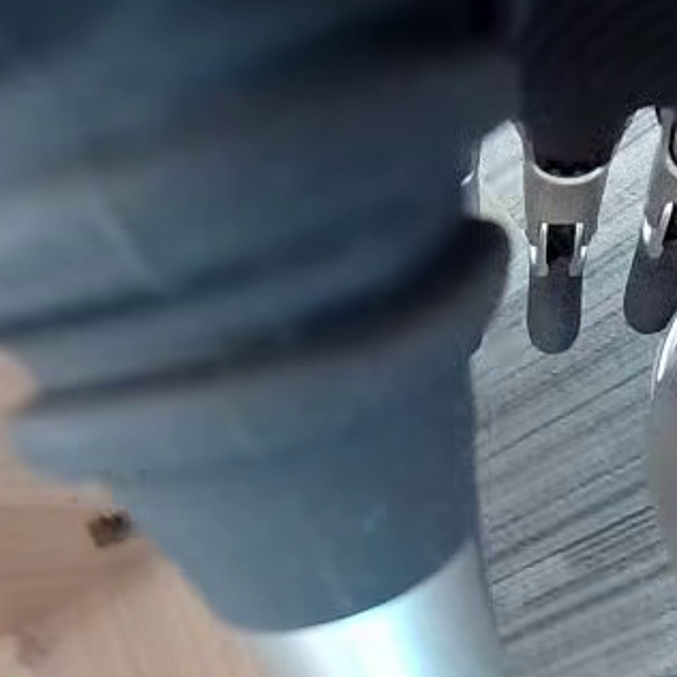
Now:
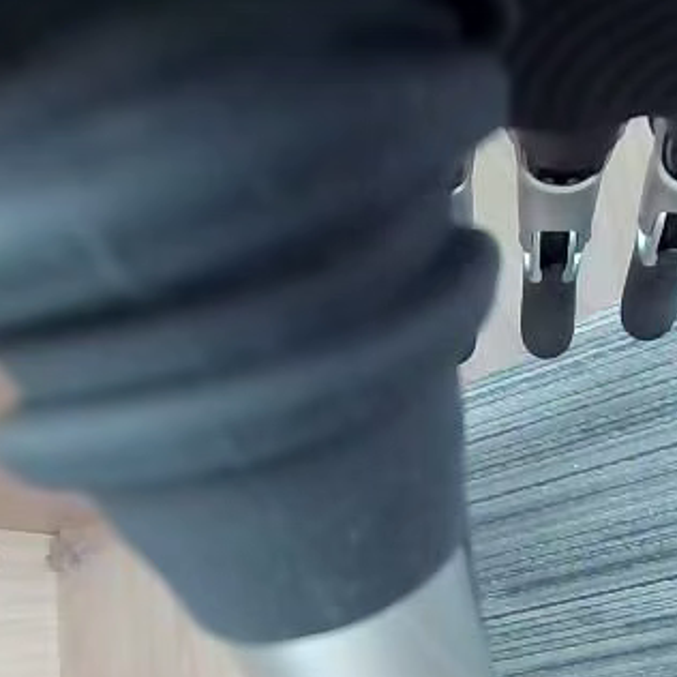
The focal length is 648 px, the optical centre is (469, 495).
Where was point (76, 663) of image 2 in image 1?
out of view
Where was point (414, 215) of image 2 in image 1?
on the gripper
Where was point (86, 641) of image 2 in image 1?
out of view
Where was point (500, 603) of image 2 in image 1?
hidden
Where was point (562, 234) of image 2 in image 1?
on the gripper
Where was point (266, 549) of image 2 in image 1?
on the gripper
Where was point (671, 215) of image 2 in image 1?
on the gripper
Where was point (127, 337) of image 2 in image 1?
on the gripper
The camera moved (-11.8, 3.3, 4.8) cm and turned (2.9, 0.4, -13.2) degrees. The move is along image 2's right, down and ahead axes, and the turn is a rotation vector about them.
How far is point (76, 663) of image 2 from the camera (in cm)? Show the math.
Match in image 1: out of view, so can't triangulate
Depth ≈ 72.8 cm
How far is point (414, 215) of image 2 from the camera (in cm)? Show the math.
Match in image 1: it moves with the camera, so can't triangulate
Depth ≈ 5.3 cm
